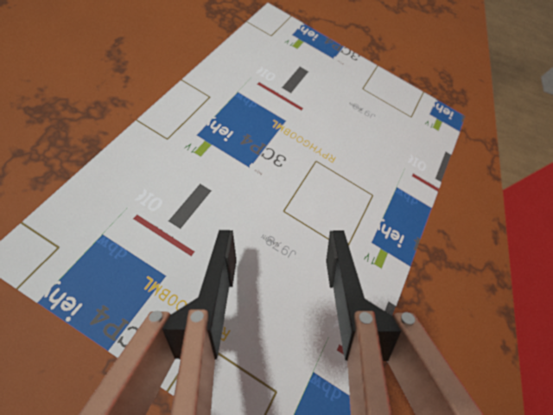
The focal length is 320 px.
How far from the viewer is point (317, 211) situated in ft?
0.704

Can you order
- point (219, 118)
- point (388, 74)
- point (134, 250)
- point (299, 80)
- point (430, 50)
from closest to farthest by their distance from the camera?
point (134, 250) → point (219, 118) → point (299, 80) → point (388, 74) → point (430, 50)

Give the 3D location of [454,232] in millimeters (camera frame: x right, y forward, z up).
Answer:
(129, 229, -18)

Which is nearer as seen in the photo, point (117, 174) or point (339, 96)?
point (117, 174)

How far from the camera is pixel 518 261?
2.031ft

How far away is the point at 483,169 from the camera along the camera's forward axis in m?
0.261

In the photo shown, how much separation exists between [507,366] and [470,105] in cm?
21.8

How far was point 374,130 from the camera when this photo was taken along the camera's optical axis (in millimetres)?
255

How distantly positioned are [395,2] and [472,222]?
0.837 feet

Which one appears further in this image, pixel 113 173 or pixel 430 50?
pixel 430 50

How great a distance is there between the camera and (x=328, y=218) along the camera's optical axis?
214 mm

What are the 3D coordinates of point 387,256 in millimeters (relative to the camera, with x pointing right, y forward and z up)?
(74, 210, -33)

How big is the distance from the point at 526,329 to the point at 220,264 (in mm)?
660

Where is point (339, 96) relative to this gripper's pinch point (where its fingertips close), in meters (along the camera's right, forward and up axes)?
(0.050, 0.103, 0.112)

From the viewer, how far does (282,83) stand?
0.846 feet

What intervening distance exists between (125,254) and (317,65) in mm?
216

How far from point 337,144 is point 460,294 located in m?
0.134

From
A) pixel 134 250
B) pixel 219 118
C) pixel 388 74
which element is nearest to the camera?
pixel 134 250

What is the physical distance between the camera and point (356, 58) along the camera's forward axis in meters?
0.289

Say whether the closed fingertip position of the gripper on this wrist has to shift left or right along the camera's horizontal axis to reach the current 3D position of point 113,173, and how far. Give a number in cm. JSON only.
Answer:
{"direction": "left", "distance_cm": 10.5}

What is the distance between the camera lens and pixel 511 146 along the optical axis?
1.319 m

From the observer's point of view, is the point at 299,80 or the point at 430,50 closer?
the point at 299,80

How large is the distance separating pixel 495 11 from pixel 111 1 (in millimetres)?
2220

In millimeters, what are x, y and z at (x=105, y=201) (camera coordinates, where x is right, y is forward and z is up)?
(-103, 190, 4)

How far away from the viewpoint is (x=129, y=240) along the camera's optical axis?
18.3cm

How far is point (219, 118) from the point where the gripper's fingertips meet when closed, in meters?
0.119
